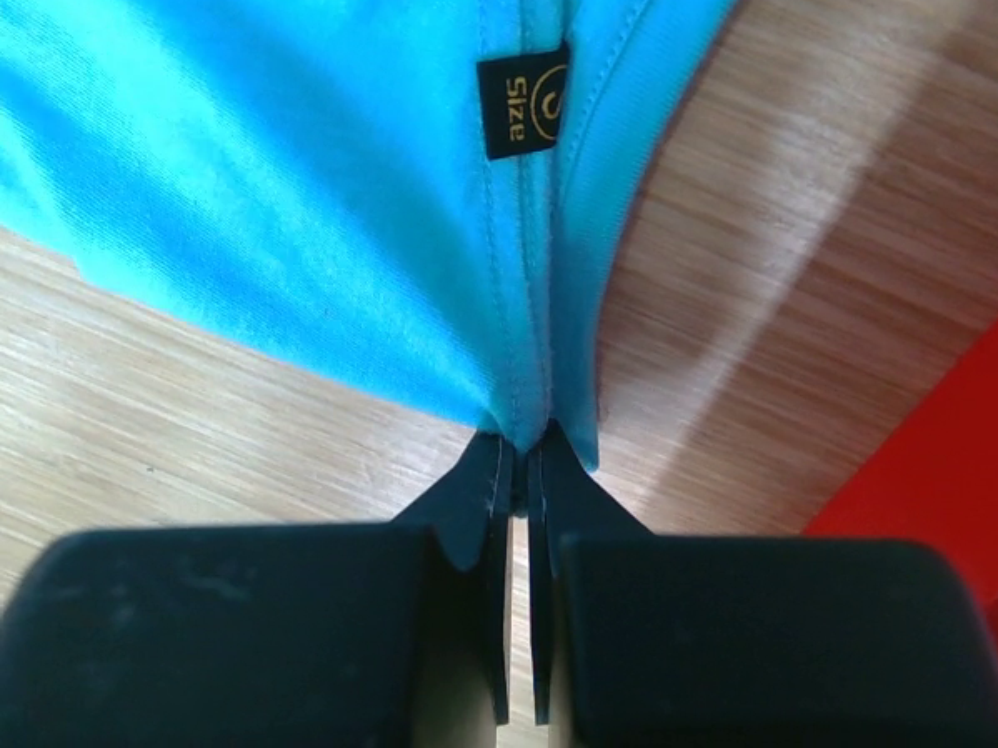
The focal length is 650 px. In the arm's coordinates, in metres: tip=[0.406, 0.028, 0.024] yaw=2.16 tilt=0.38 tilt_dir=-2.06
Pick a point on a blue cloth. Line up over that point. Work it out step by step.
Blue cloth: pixel (242, 127)
Where the gripper would land: (531, 403)
Error right in the image ~ -0.059 m
Error up in the image ~ 0.062 m
Image right, in the arm's axes = (cos(yaw), sin(yaw)) = (cos(2.16), sin(2.16)) = (-0.556, 0.831)
Image up, in the arm's axes = (-sin(yaw), cos(yaw)) = (-0.831, -0.556)
Move = error right * image right + error up * image up = -0.059 * (-0.556, 0.831) + 0.062 * (-0.831, -0.556) = (-0.019, -0.084) m
Target = tip + move = (0.406, 0.028) + (-0.019, -0.084) = (0.387, -0.056) m
Distance to move = sqrt((-0.019)**2 + (-0.084)**2) = 0.086 m
Already lined up (within 0.02 m)? 0.086 >= 0.02, so no
